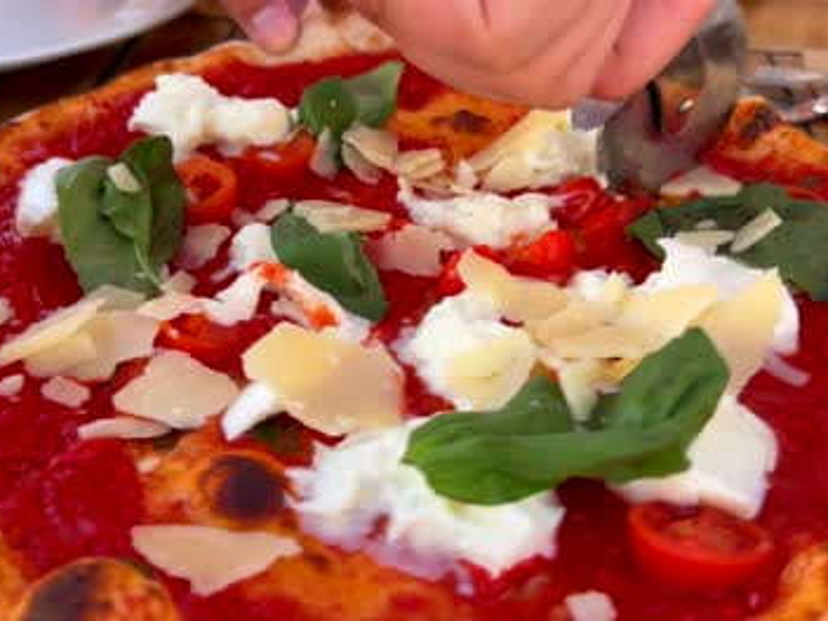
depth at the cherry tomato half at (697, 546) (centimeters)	53.2
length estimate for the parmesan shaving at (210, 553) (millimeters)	39
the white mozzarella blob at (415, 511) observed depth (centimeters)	54.1
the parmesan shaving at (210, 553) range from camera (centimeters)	53.4
